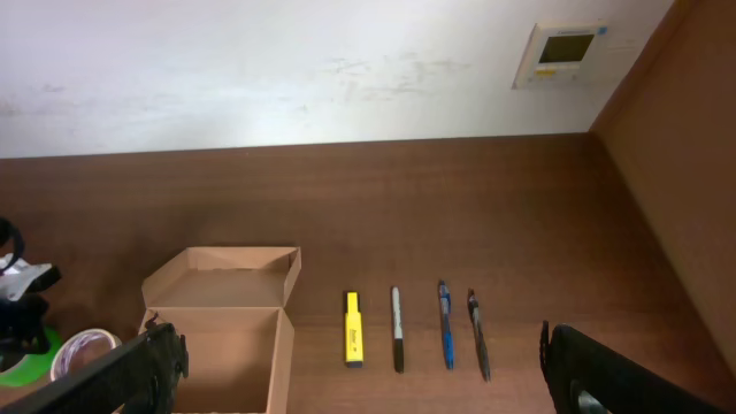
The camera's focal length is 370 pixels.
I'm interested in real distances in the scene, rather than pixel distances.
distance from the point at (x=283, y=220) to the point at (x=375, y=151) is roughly 25 cm
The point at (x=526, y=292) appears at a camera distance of 63 cm.
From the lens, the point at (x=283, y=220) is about 72 cm away.
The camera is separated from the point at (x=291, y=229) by 71 cm.
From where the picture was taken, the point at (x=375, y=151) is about 82 cm away.
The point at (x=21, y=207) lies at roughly 75 cm from the camera.
